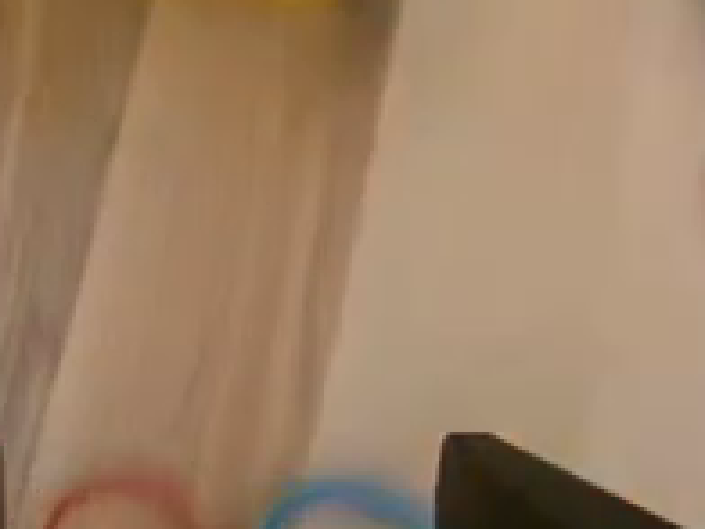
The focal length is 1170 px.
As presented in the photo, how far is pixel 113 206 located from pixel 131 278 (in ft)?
0.042

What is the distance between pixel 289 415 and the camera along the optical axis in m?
0.195

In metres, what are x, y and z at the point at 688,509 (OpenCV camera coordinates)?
(0.055, 0.041, 0.209)

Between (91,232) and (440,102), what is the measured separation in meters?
0.066

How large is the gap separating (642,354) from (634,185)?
3.0 centimetres

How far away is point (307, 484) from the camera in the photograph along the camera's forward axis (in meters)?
0.193

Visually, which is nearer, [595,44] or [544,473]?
[544,473]

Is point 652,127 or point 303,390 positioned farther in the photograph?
point 652,127

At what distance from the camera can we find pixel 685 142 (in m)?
0.223

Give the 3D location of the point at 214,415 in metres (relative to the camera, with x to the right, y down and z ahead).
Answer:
(-0.023, 0.025, 0.192)

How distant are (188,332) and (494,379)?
0.053 metres

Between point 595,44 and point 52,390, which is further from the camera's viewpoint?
point 595,44

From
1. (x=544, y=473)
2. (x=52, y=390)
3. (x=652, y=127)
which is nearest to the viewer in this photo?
(x=544, y=473)

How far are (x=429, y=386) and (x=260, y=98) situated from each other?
57 mm

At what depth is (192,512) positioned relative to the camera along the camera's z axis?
0.616 feet

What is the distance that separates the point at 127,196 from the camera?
7.72 inches

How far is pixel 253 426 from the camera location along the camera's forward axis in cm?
19.3

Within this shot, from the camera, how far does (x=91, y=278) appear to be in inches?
7.54

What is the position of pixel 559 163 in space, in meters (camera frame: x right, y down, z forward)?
(0.035, -0.018, 0.216)

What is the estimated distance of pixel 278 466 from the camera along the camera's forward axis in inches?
7.59

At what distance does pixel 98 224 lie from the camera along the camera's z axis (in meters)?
0.194

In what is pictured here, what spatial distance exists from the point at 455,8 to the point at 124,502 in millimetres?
106

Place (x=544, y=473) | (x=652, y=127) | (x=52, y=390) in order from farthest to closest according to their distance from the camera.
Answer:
(x=652, y=127) → (x=52, y=390) → (x=544, y=473)
